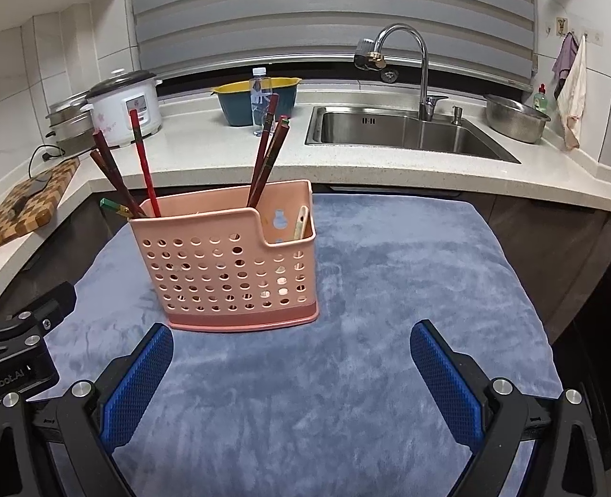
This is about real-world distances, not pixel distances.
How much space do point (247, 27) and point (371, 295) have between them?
1062mm

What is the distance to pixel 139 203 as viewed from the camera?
2.112 ft

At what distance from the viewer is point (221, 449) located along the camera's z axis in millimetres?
217

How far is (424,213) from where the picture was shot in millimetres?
497

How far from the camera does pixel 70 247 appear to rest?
569 mm

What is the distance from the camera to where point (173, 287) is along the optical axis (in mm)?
295

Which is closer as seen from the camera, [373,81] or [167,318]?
[167,318]

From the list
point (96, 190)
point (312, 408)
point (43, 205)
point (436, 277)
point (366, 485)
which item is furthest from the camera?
point (96, 190)

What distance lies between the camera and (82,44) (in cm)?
74.7

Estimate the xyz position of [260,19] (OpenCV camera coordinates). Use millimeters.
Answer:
(-155, -848, 841)

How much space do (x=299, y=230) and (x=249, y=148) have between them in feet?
1.350

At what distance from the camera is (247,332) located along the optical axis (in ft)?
1.058

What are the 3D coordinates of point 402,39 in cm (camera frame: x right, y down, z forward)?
(37.1, -77.3, 85.5)

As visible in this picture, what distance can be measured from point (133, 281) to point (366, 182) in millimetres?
462

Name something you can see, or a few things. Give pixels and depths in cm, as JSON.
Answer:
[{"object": "pale utensil", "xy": [301, 222], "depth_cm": 31.9}]

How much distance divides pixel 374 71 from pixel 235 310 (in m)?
1.077

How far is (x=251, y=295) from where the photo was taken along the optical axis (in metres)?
0.304

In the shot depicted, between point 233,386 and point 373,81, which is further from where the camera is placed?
point 373,81
